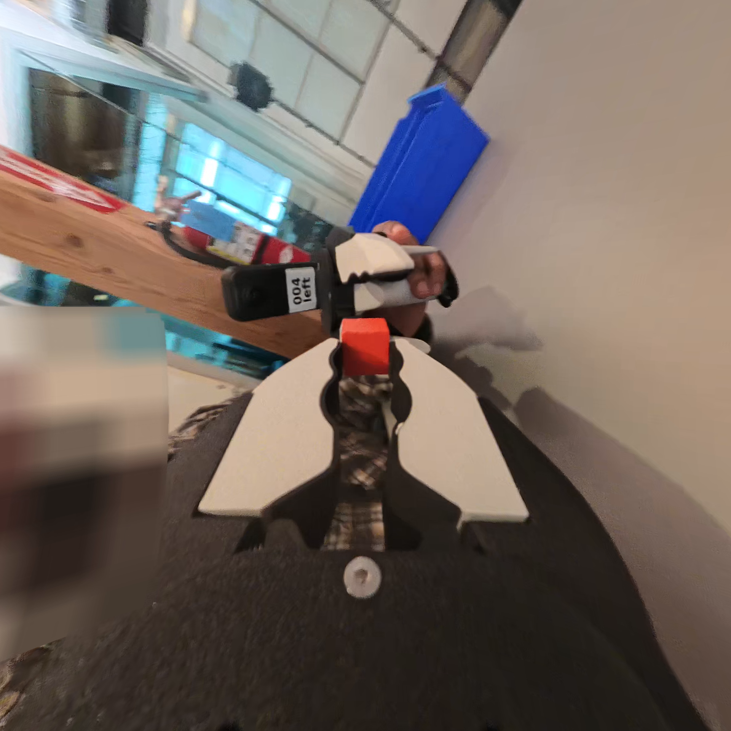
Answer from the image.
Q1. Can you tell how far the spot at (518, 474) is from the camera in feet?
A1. 0.2

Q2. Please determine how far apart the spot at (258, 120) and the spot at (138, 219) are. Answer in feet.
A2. 13.9

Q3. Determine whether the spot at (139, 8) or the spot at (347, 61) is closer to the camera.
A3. spot at (139, 8)

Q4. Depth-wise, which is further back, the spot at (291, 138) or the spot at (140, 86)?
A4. spot at (291, 138)

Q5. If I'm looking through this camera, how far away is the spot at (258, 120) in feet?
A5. 12.7

